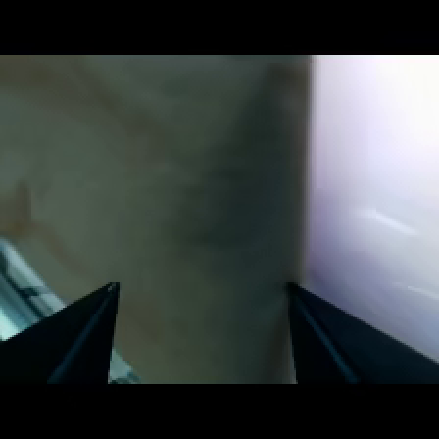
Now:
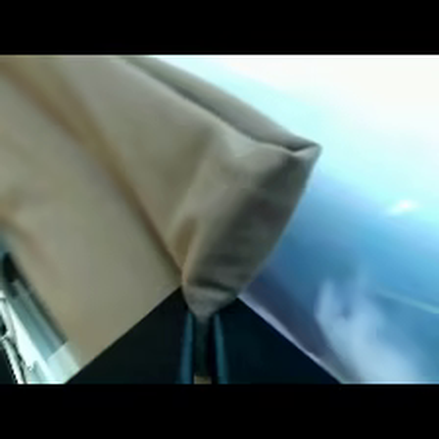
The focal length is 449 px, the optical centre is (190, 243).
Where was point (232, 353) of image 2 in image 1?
on the gripper
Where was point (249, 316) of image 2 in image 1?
on the gripper
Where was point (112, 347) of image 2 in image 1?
on the gripper
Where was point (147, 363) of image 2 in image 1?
on the gripper
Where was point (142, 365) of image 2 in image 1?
on the gripper
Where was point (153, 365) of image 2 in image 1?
on the gripper
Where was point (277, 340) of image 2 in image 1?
on the gripper
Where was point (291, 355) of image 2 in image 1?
on the gripper
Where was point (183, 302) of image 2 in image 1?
on the gripper
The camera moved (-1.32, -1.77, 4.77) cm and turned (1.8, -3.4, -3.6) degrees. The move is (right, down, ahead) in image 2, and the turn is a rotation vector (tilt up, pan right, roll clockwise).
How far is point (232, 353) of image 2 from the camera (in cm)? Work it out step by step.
Same point in image 1: it moves with the camera, so can't triangulate
Depth by eye ~ 11.2 cm
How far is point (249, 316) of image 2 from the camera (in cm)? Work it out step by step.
Same point in image 1: it moves with the camera, so can't triangulate
Depth by eye ~ 13.4 cm
